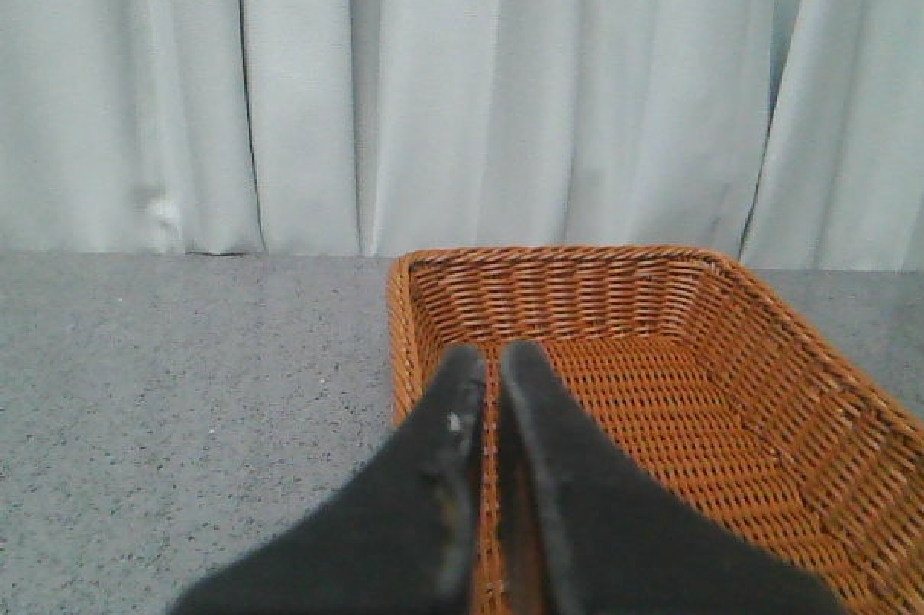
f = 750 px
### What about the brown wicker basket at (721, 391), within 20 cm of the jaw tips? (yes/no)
no

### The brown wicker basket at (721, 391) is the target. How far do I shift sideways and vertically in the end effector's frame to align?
14.9 cm to the right and 19.3 cm down

